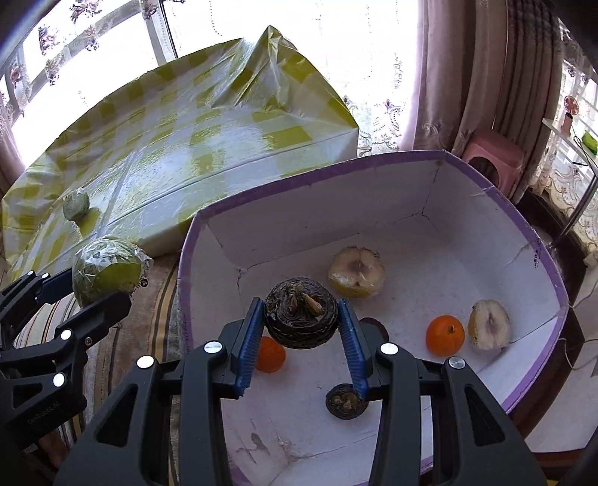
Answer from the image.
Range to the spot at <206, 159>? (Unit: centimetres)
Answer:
27.5
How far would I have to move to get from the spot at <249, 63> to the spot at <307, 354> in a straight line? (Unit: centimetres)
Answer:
49.3
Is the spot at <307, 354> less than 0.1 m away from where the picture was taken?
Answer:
no
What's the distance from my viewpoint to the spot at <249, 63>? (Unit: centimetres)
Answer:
33.2
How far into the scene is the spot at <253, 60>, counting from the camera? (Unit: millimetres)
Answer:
326
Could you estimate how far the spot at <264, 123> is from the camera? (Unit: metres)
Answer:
0.318
